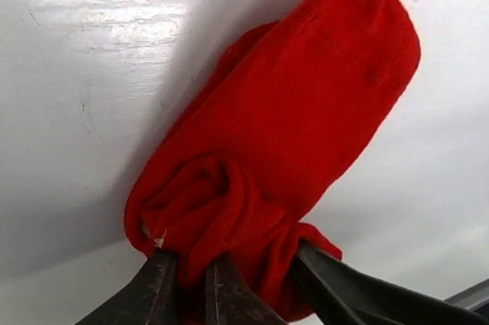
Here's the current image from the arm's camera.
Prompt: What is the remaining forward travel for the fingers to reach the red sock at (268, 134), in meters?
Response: Close to 0.022 meters.

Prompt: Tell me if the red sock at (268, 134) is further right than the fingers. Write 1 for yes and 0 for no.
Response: 1

